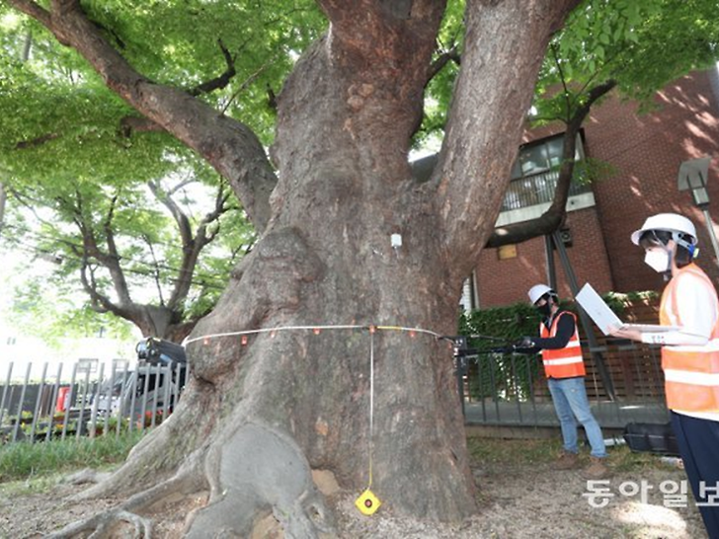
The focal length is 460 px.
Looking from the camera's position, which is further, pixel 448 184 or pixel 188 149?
pixel 188 149

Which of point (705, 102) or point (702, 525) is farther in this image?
point (705, 102)

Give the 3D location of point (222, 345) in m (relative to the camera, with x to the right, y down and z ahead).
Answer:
(-1.05, 0.58, 3.47)

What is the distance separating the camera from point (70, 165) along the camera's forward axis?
7516 mm

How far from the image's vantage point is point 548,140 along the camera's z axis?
14.3 m

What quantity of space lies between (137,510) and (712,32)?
389 inches

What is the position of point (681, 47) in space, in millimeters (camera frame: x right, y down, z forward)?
(5252, -3614, 7499)

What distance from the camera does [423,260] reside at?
3.85 metres

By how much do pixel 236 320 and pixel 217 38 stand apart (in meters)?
5.62

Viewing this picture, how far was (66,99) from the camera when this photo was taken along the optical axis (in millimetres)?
6587

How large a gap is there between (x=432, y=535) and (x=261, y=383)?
1443mm

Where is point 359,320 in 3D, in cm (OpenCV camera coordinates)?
(0, 40, 355)

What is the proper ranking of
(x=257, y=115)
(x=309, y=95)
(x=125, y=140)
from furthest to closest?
(x=257, y=115), (x=125, y=140), (x=309, y=95)

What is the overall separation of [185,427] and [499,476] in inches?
124

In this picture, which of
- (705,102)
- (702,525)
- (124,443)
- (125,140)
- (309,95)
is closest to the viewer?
(702,525)

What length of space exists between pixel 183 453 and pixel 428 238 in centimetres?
255

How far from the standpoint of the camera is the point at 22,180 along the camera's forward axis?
327 inches

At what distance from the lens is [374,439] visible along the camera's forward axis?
317 centimetres

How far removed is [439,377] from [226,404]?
165 cm

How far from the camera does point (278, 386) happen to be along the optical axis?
315 cm

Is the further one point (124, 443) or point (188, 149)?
point (188, 149)

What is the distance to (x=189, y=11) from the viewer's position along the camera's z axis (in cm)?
705

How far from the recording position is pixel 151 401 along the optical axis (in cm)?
853
